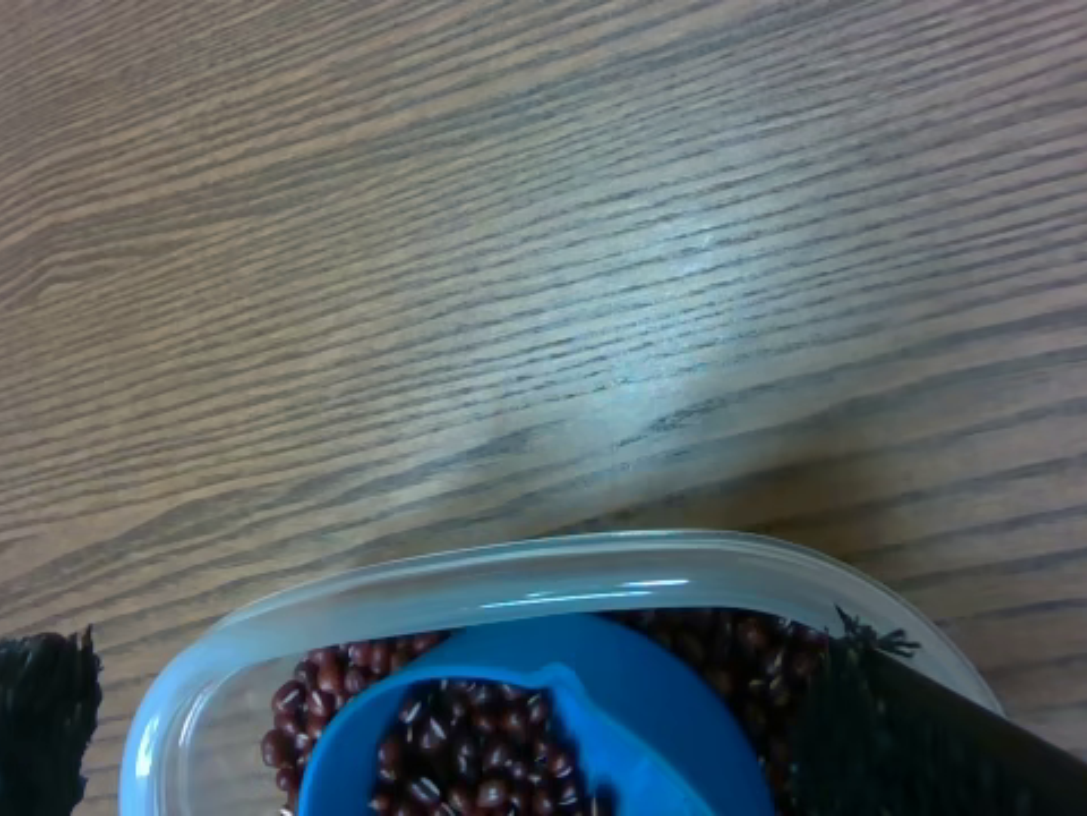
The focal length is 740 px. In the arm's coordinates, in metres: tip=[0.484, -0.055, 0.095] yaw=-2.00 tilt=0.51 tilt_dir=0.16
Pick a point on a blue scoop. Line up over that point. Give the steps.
Blue scoop: pixel (648, 703)
Going straight down, the gripper lands at: (512, 614)
Offset right in the picture ≈ 0.022 m
Offset up in the picture ≈ -0.012 m
Picture right, in the arm's axes = (cos(yaw), sin(yaw)) = (cos(-2.00), sin(-2.00)) = (-0.416, -0.909)
Picture up, in the arm's axes = (-sin(yaw), cos(yaw)) = (0.909, -0.416)
Move = offset right × picture right + offset up × picture up = 0.022 × (-0.416, -0.909) + (-0.012) × (0.909, -0.416) = (-0.020, -0.015) m
Goal = tip + move = (0.484, -0.055) + (-0.020, -0.015) = (0.464, -0.070) m
Distance to move = √((-0.020)² + (-0.015)²) = 0.025 m
Lined up to begin with (within 0.02 m)? 0.025 ≥ 0.02, so no
